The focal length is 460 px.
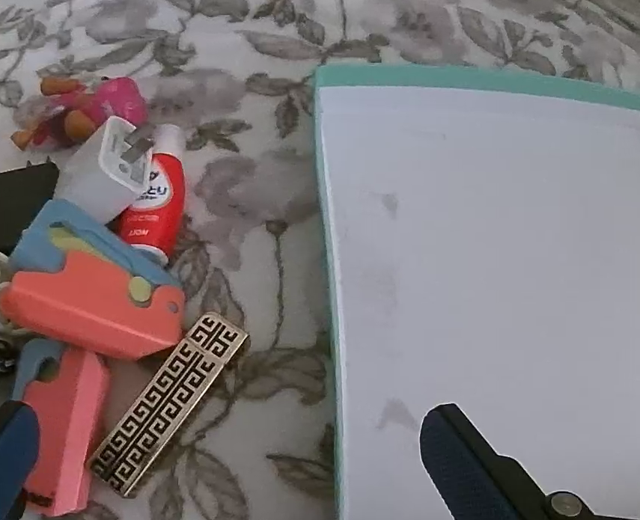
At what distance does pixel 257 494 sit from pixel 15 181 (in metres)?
0.179

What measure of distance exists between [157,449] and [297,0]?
0.274 m

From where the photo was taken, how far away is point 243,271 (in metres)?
0.195

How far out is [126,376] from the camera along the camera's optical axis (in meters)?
0.171

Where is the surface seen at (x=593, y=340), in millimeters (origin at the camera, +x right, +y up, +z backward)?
(129, -35, -185)

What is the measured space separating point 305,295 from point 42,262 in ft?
0.344

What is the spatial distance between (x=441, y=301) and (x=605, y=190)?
12.9 centimetres

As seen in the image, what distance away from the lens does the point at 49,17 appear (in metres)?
0.286

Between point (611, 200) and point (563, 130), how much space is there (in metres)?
0.049

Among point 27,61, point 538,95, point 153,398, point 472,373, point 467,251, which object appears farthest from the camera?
point 27,61

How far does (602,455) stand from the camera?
16.2 cm

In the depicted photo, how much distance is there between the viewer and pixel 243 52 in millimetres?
257

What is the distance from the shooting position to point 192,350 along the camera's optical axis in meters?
0.164

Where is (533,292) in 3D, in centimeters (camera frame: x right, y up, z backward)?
(9.8, -1.4, -19.3)

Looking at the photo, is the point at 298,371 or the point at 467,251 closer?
the point at 298,371

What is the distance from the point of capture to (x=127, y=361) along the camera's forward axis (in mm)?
173

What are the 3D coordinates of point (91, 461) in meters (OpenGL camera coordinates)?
(-0.081, -0.075, -0.142)

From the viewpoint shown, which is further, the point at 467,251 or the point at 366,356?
the point at 467,251

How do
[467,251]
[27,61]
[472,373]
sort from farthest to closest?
[27,61]
[467,251]
[472,373]

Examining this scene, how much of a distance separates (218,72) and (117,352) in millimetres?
174

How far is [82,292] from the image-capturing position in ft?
0.470

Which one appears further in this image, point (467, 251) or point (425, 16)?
point (425, 16)

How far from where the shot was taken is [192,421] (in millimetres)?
166
